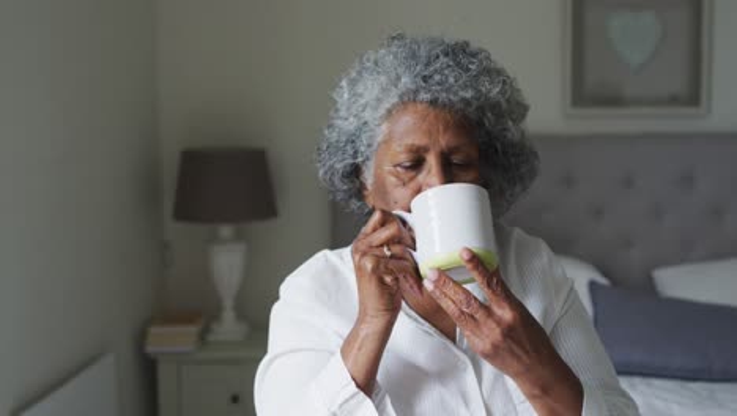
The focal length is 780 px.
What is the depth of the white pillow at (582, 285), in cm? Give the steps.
Opposite edges: (557, 254), (592, 317)
Actual span ≈ 23.6 cm
Span in pixels = √((592 − 557)² + (317 − 254)²) = 72 px
Depth = focal length × actual span / span in pixels = 780 × 23.6 / 72 = 255.7 cm
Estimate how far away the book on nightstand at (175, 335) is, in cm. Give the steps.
Opposite edges: (145, 332), (203, 332)
Actual span ≈ 19.6 cm
Span in pixels = 203 − 145 = 58 px
Depth = focal length × actual span / span in pixels = 780 × 19.6 / 58 = 263.6 cm
